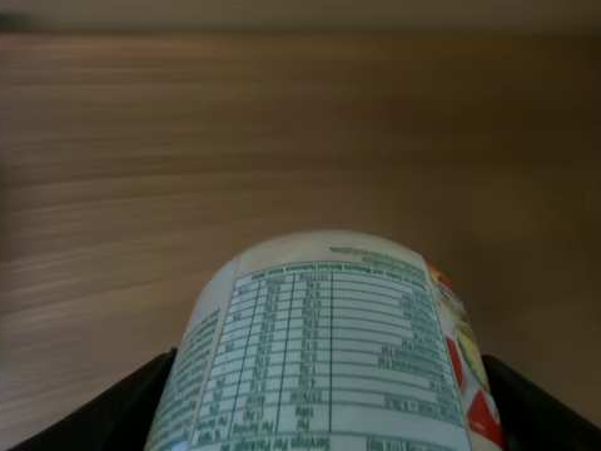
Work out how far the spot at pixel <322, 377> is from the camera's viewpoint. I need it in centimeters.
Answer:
Close to 6.2 centimeters.
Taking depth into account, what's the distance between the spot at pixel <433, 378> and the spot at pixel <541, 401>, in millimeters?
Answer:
Approximately 20 millimeters.
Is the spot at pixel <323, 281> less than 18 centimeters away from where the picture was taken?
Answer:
Yes
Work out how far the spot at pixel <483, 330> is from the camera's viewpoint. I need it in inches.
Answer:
Somewhere near 11.2 inches.
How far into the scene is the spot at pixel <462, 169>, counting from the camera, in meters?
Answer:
Roughly 0.324 meters from the viewpoint.
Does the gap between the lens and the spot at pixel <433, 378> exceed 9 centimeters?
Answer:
No
